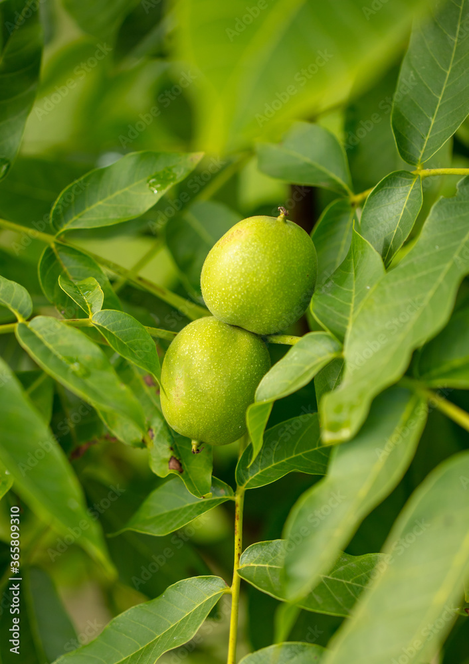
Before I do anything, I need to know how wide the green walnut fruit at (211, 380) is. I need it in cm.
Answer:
4.0
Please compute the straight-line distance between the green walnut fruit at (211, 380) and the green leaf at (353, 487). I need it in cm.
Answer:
9.0
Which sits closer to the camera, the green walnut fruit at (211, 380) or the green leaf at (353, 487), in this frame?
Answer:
green leaf
